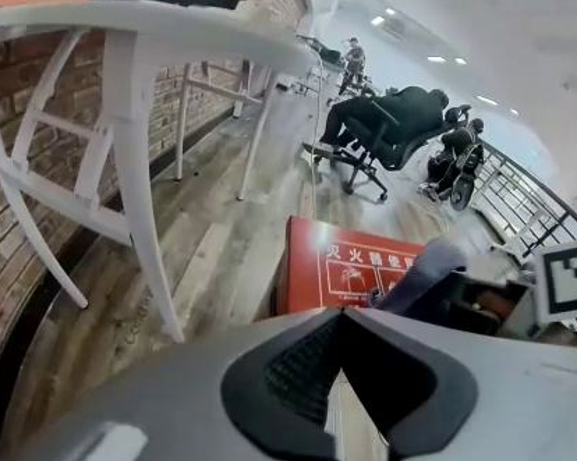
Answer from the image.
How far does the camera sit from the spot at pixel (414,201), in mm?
1894 millimetres
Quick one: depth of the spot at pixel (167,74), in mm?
757 millimetres
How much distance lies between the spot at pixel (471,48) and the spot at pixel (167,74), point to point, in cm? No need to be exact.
444 centimetres
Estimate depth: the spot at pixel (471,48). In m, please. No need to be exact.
1.90 metres
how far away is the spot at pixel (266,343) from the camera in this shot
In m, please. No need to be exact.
0.08 metres
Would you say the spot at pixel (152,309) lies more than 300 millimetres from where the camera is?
Yes
